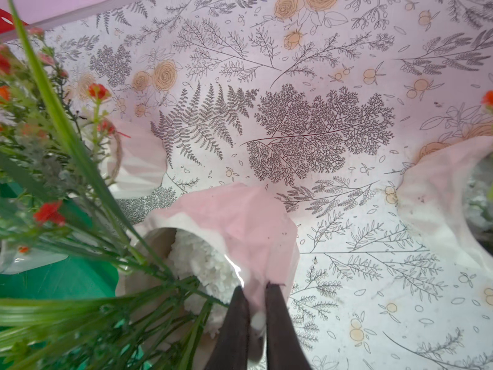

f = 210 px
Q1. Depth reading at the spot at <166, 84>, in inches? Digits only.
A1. 11.4

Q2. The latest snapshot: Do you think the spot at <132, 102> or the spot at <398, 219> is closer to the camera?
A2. spot at <398, 219>

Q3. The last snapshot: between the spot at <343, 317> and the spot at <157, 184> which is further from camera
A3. spot at <157, 184>

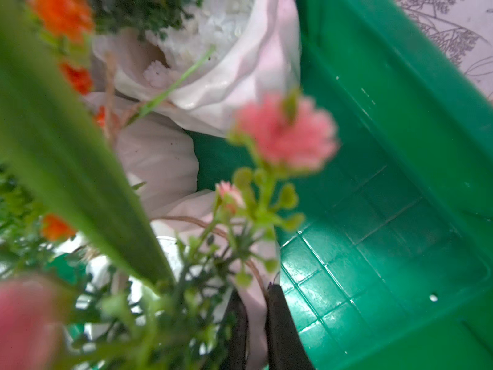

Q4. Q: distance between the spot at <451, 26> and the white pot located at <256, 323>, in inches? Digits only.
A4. 7.3

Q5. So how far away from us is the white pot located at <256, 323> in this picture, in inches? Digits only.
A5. 3.0

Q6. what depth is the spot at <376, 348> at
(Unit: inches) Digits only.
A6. 5.5

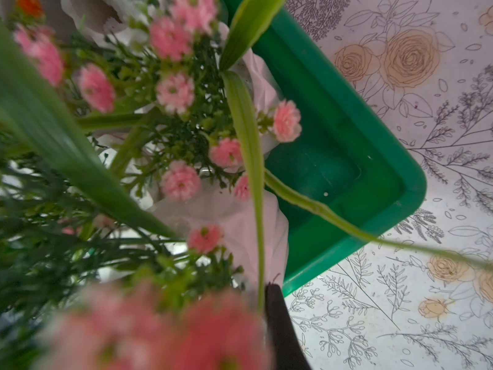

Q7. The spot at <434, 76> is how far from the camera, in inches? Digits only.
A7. 5.9

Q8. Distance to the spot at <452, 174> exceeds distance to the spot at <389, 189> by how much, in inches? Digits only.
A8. 1.1

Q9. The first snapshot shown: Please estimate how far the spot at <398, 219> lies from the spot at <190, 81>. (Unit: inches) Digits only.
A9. 11.2

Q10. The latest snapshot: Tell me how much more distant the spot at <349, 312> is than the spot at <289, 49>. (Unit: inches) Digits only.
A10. 3.1

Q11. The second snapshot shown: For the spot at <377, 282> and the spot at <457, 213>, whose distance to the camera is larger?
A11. spot at <377, 282>

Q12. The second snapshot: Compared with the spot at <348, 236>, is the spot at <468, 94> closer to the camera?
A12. yes

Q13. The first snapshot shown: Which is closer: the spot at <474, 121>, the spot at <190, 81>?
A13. spot at <474, 121>

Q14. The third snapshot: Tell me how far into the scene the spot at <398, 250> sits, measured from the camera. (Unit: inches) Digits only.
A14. 7.0

